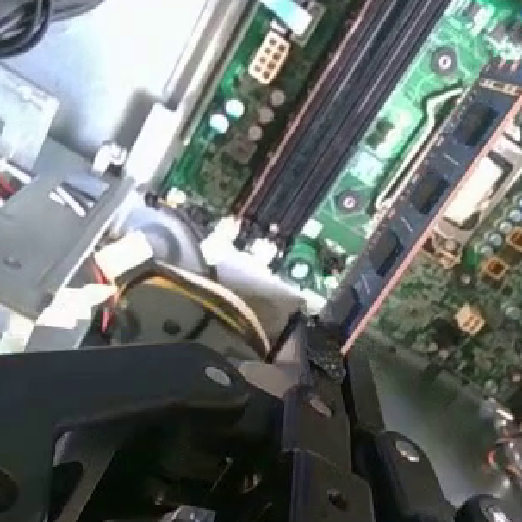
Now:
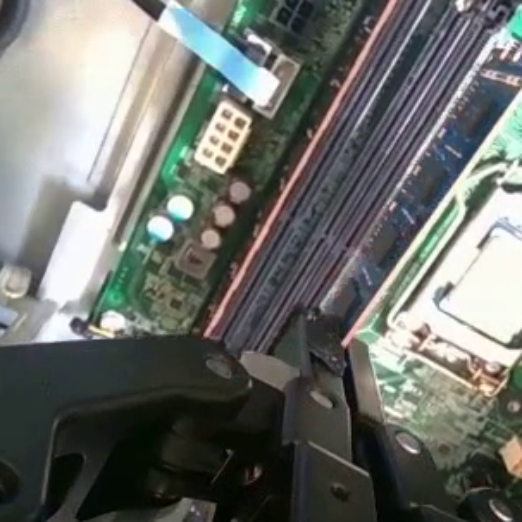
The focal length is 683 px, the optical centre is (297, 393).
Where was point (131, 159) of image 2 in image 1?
[199, 73]
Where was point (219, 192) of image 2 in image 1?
[263, 98]
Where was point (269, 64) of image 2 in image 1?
[305, 5]
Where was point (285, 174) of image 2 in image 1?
[309, 88]
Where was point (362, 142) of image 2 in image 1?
[363, 68]
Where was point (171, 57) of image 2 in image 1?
[233, 2]
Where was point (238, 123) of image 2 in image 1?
[280, 48]
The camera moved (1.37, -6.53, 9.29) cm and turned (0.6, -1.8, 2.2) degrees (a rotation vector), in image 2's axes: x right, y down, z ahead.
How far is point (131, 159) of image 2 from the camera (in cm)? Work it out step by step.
Match in image 1: (199, 73)
Lens distortion: small
Corrected for the turn = (199, 73) rotated by (-0.6, 1.8, -2.2) degrees = (209, 87)
Shift in x = 209 − 131 = 78 px
Pixels from centre = 209 − 297 = -88 px
Depth = (focal length × move right − pixels from centre × move ahead) / shift = (683 × 1.37 − (-88) × 9.29) / 78 = (935.71 − (-817.52)) / 78 = 1753.23 / 78 = 22.5 cm
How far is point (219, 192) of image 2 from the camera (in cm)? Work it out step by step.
Match in image 1: (263, 98)
Lens distortion: small
Corrected for the turn = (263, 98) rotated by (-0.6, 1.8, -2.2) degrees = (273, 108)
Shift in y = 108 − 192 = -84 px
Pixels from centre = 108 − 393 = -285 px
Depth = (focal length × move down − pixels from centre × move ahead) / shift = (683 × (-6.53) − (-285) × 9.29) / (-84) = (-4459.99 − (-2647.65)) / (-84) = -1812.34 / (-84) = 21.6 cm
